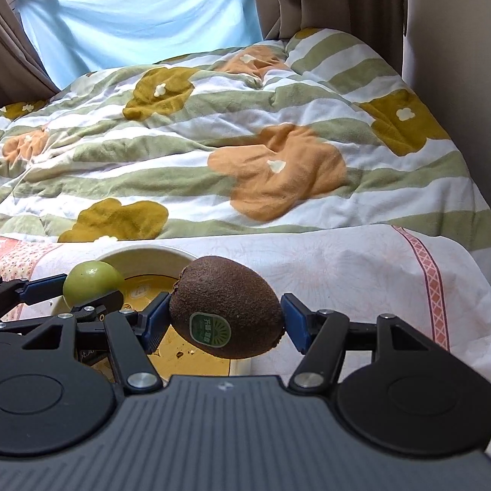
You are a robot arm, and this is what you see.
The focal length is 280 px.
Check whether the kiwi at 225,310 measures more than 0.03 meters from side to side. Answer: yes
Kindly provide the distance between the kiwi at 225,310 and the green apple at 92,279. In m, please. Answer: 0.150 meters
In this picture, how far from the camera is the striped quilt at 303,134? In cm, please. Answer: 58.3 centimeters
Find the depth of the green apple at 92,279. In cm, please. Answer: 21.7 centimeters
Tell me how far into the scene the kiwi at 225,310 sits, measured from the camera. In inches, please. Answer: 4.5 inches
